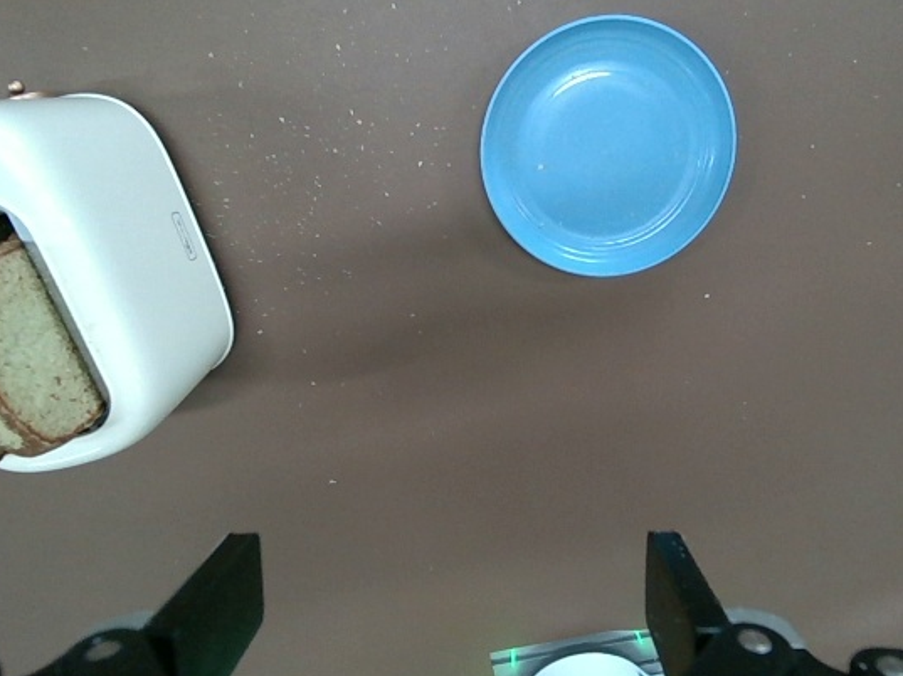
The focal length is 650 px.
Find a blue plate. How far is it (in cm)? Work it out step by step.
Pixel: (611, 123)
Endpoints: (608, 17), (608, 274)
Apparent size = 274 - 17 = 257 px
Real size ≈ 19.5 cm
Depth = focal length · real size / apparent size = 650 · 19.5 / 257 = 49.3 cm
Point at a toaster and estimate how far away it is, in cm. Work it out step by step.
Pixel: (68, 174)
Endpoints: (52, 98), (127, 447)
Apparent size = √((127 - 52)² + (447 - 98)²) = 357 px
Real size ≈ 22.5 cm
Depth = focal length · real size / apparent size = 650 · 22.5 / 357 = 41.0 cm
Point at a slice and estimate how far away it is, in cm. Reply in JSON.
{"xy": [24, 384], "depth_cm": 33.8}
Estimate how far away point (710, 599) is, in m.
0.118
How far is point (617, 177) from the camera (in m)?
0.523
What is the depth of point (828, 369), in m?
0.599
